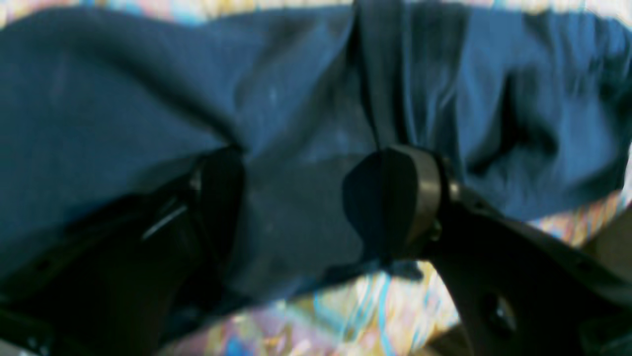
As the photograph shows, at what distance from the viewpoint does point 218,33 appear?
10.2 cm

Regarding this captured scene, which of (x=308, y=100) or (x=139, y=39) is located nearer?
(x=139, y=39)

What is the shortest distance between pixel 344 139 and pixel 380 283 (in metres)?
0.089

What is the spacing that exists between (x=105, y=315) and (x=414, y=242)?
0.082m

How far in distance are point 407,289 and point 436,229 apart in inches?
3.86

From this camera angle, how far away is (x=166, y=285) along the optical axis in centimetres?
7.5

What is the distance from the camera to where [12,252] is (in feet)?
0.260

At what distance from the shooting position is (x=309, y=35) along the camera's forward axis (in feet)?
0.354

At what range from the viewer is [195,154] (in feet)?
0.317

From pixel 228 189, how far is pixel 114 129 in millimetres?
41

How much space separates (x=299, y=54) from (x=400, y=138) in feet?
0.191

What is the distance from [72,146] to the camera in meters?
0.084

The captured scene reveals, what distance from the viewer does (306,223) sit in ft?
0.363

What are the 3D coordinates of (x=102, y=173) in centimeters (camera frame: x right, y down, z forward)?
(-7.1, -0.2, 8.7)

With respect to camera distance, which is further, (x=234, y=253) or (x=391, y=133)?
(x=391, y=133)

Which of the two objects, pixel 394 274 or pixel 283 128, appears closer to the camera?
pixel 283 128

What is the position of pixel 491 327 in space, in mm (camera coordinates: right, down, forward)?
(44, 38, 68)

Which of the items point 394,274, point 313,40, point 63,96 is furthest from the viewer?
point 394,274

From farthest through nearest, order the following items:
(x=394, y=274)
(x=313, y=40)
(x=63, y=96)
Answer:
1. (x=394, y=274)
2. (x=313, y=40)
3. (x=63, y=96)

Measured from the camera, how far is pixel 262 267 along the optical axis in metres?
0.104

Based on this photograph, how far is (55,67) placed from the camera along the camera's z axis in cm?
7.9

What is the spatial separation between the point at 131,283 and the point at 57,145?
54mm

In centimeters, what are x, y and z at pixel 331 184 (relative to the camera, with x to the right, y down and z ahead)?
(0.4, 0.2, 11.5)
